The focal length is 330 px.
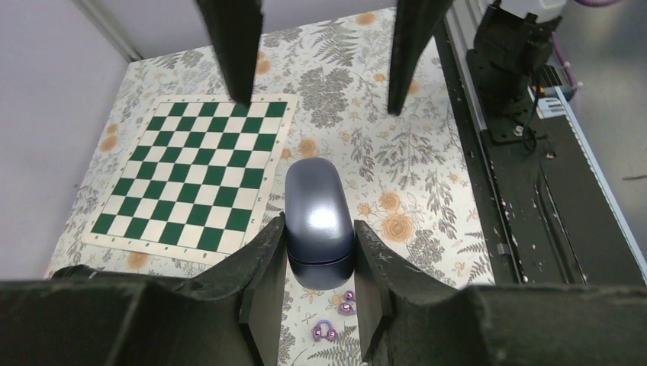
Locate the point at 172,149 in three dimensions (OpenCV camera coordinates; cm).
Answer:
(-29.4, -7.2, 62.7)

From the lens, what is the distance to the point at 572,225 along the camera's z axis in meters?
0.40

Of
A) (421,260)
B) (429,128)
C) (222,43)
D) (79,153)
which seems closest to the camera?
(222,43)

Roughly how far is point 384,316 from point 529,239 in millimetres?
417

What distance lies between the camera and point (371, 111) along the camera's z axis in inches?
22.13

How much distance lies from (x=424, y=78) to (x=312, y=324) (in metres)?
0.44

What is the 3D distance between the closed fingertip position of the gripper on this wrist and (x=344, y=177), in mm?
366

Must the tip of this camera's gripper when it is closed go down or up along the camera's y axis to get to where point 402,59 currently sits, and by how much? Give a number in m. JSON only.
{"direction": "up", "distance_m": 0.066}

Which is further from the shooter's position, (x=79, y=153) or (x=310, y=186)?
(x=79, y=153)

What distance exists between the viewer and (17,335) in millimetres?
31

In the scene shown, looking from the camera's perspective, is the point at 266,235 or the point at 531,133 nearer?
the point at 266,235

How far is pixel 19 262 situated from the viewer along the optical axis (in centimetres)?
52.6

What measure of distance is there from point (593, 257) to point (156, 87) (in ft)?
2.75

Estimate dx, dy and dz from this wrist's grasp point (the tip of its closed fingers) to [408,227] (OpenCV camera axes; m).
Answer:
(0.117, 0.038, 0.302)

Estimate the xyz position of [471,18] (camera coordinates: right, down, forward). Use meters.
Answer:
(0.275, -0.316, 0.612)

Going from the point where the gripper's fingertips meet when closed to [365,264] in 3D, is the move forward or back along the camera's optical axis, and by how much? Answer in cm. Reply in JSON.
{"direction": "back", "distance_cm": 4.6}

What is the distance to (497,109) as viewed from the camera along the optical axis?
1.625 feet

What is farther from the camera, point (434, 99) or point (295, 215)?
point (434, 99)

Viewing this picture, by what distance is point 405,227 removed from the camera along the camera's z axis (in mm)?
453

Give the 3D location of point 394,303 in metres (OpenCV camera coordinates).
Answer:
(0.014, 0.024, 0.066)

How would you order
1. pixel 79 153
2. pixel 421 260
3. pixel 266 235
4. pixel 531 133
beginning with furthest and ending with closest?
pixel 79 153 > pixel 531 133 > pixel 421 260 > pixel 266 235

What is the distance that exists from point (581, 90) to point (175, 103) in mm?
731

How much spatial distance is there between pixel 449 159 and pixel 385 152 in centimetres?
9.5

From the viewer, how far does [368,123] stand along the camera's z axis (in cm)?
55.2

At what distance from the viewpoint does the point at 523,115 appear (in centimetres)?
48.0

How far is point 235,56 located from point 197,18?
2.360 ft

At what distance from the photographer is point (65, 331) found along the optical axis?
3.1 cm
